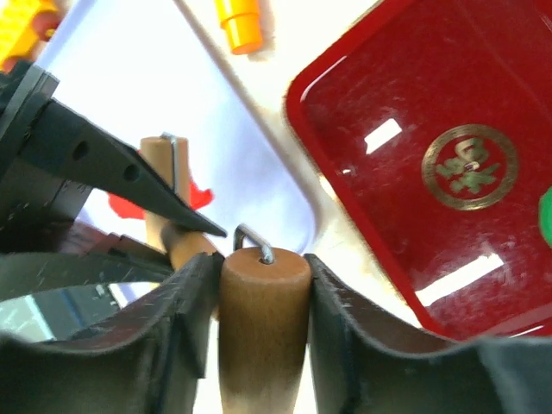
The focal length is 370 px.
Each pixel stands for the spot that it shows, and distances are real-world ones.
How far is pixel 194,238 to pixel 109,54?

Somewhere around 25.1cm.

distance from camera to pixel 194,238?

Somewhere near 19.2cm.

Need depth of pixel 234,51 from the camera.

27.8cm or so.

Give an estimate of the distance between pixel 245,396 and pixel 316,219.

Best guess: 18.4cm.

